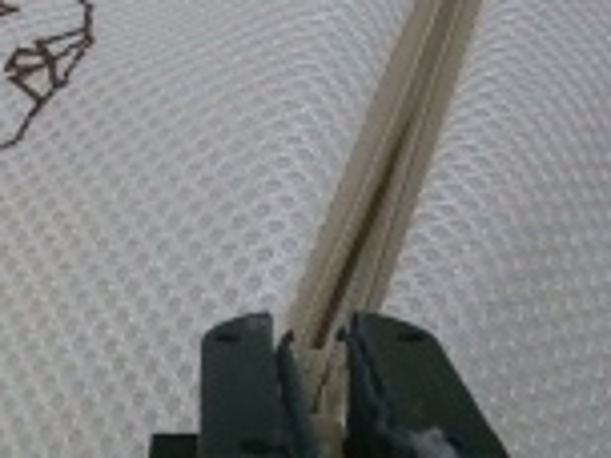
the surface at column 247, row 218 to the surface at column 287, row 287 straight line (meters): 0.018
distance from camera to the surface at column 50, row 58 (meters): 0.198
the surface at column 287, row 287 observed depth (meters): 0.168
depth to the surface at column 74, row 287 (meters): 0.165
